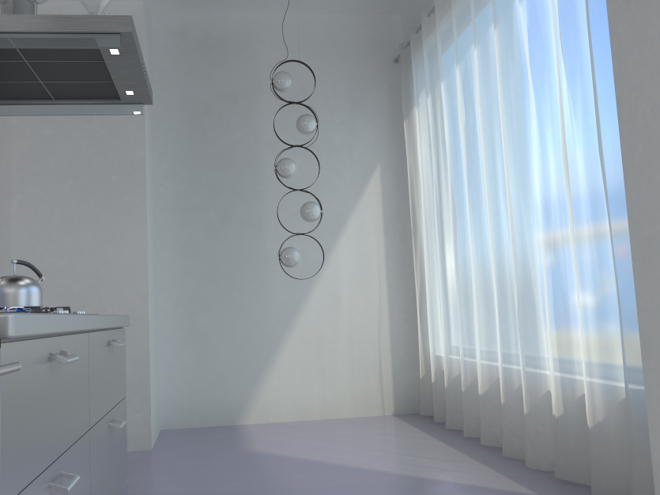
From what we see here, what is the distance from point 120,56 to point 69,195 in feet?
6.85

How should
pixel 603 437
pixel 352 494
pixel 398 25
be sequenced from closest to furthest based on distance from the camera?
1. pixel 603 437
2. pixel 352 494
3. pixel 398 25

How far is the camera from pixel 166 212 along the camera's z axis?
578 cm

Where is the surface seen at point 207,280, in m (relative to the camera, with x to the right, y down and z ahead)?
(-1.02, 0.27, 5.78)

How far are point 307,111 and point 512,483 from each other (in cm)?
362

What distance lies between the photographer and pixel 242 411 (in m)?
5.73

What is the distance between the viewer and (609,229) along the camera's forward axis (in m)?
3.12

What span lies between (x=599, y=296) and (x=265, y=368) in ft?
10.7

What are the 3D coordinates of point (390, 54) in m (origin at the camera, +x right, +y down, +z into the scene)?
(0.53, -1.72, 6.24)

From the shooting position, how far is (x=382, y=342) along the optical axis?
5.97 m

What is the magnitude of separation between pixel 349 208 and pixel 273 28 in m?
1.71

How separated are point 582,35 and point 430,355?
2.85 meters

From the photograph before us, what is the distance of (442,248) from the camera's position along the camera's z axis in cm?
512

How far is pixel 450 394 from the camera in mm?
5050

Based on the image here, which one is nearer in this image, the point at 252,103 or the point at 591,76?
the point at 591,76

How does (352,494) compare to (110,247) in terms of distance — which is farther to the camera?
(110,247)

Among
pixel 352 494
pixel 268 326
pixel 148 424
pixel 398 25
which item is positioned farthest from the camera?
pixel 398 25

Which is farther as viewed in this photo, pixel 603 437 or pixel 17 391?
pixel 603 437

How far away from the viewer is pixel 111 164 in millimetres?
4902

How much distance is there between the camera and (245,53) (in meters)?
6.03

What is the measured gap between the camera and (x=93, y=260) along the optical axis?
4.82 m

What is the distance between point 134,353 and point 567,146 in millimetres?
3120

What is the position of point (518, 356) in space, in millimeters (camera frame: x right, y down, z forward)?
(1064, 615, 4036)
